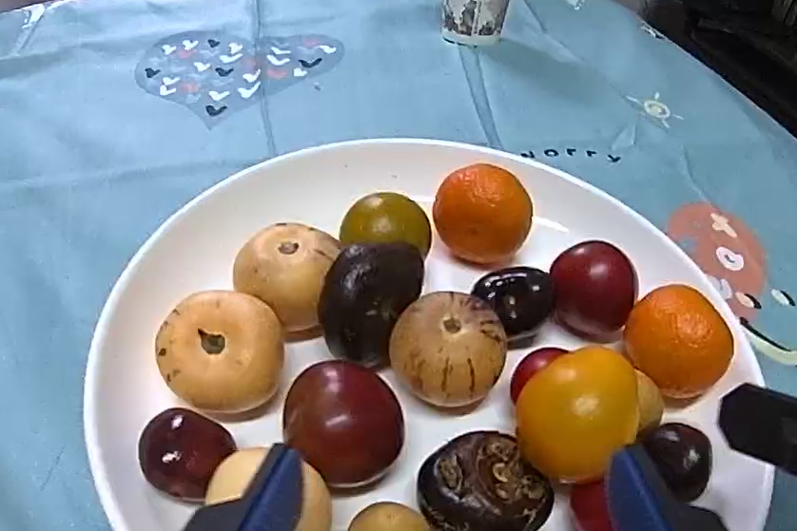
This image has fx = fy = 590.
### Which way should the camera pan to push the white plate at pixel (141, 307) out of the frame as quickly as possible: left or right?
right

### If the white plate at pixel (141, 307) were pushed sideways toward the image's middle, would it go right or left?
right

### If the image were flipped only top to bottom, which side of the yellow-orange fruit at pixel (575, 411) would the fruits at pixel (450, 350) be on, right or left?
left

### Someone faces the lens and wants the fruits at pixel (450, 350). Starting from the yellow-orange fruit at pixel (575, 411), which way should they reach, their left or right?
right

